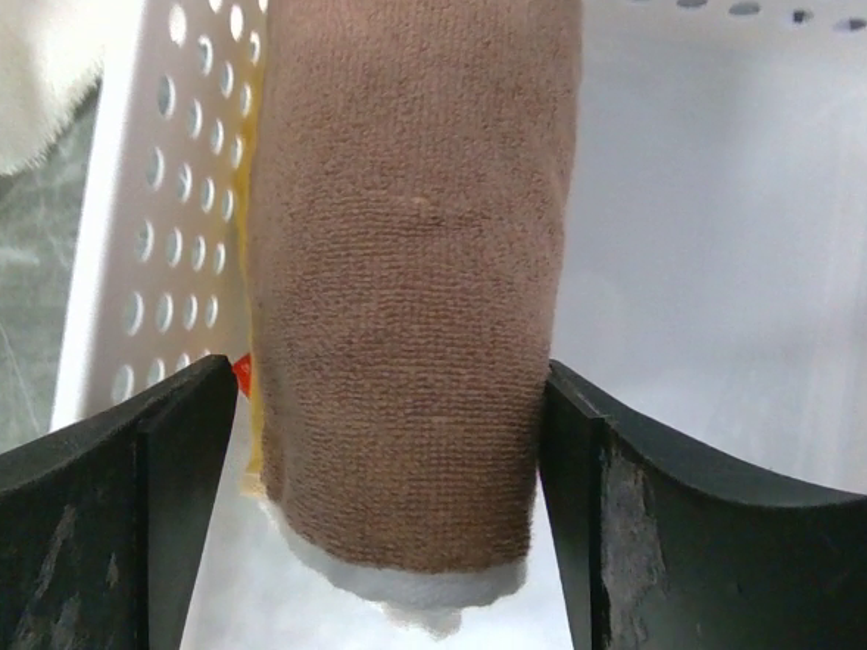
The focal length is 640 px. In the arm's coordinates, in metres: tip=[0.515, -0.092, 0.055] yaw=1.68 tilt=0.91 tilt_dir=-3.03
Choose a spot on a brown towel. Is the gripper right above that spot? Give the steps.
Brown towel: pixel (417, 153)
Spot straight below the gripper: (380, 374)
Error right in the image ≈ 0.009 m
Error up in the image ≈ 0.043 m
Image right, in the arm's axes = (cos(yaw), sin(yaw)) = (cos(1.68), sin(1.68)) = (-0.109, 0.994)
Image up, in the arm's axes = (-sin(yaw), cos(yaw)) = (-0.994, -0.109)
Move = error right × image right + error up × image up = 0.009 × (-0.109, 0.994) + 0.043 × (-0.994, -0.109) = (-0.044, 0.004) m
New position = tip + move = (0.515, -0.092) + (-0.044, 0.004) = (0.471, -0.088) m
Length of the move = √((-0.044)² + 0.004²) = 0.044 m
Lined up (within 0.02 m)? 0.044 ≥ 0.02, so no
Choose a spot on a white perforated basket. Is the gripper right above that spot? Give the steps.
White perforated basket: pixel (789, 300)
Spot straight below the gripper: (380, 374)
Error right in the image ≈ 0.122 m
Error up in the image ≈ 0.019 m
Image right, in the arm's axes = (cos(yaw), sin(yaw)) = (cos(1.68), sin(1.68)) = (-0.109, 0.994)
Image up, in the arm's axes = (-sin(yaw), cos(yaw)) = (-0.994, -0.109)
Move = error right × image right + error up × image up = 0.122 × (-0.109, 0.994) + 0.019 × (-0.994, -0.109) = (-0.032, 0.119) m
New position = tip + move = (0.515, -0.092) + (-0.032, 0.119) = (0.483, 0.027) m
Length of the move = √((-0.032)² + 0.119²) = 0.123 m
Lined up (within 0.02 m)? 0.123 ≥ 0.02, so no
